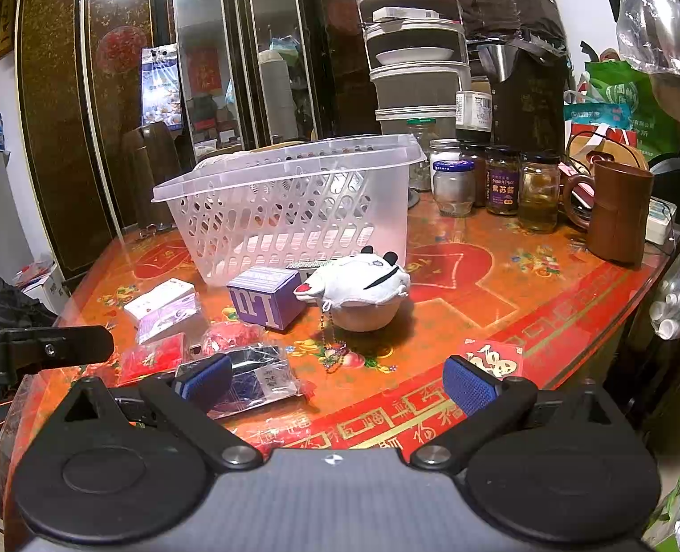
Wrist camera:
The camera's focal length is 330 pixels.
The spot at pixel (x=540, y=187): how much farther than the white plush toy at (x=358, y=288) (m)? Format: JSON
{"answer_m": 0.138}

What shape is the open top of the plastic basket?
It is roughly rectangular with rounded corners.

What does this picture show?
A two-fingered gripper faces a red and orange patterned table holding a plastic basket, a small plush toy, some boxes and packets, jars and a mug.

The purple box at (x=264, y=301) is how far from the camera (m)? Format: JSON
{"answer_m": 0.267}

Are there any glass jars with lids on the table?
Yes, there are several.

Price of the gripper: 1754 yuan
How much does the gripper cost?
1754 yuan

